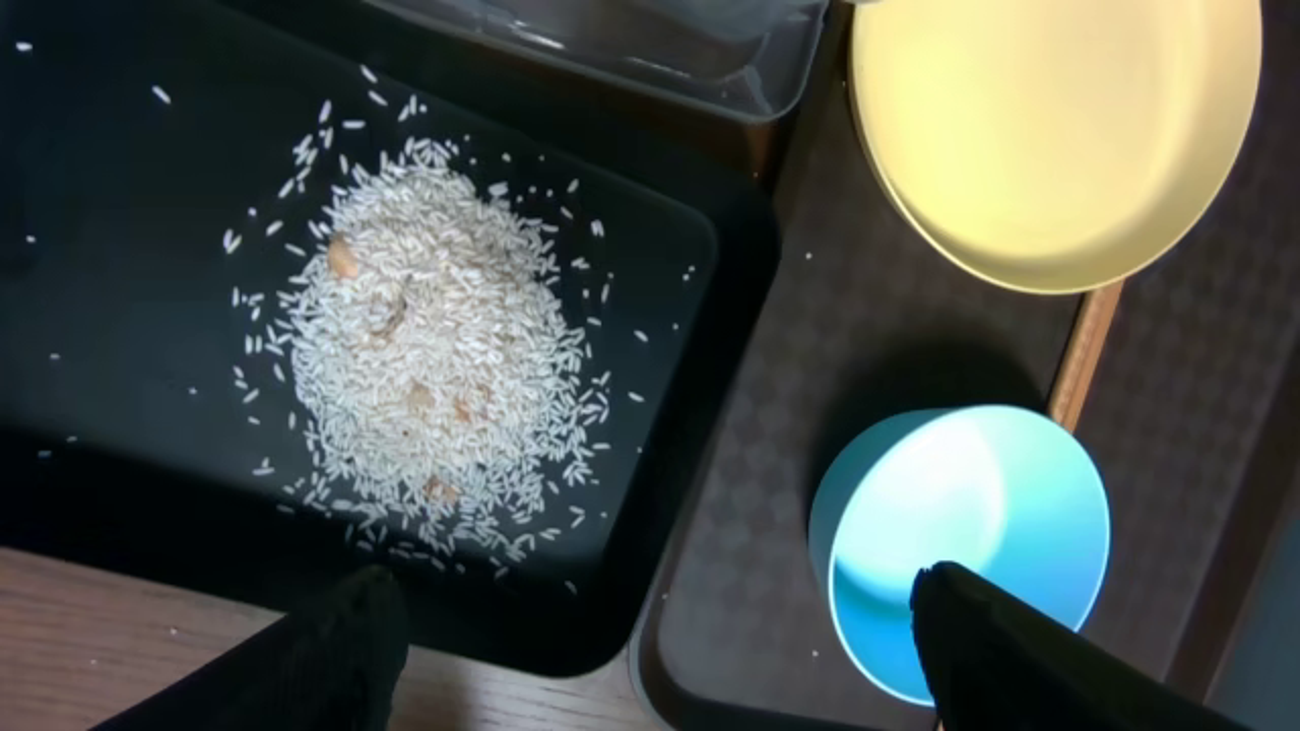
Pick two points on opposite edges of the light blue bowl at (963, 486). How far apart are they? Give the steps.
Actual size: about 12.0 cm
Edges: (828, 602), (1094, 467)
Apparent size = sqrt((1094 - 828)^2 + (602 - 467)^2) = 298 px
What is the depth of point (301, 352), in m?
0.237
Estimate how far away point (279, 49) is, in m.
0.223
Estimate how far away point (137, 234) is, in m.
0.222
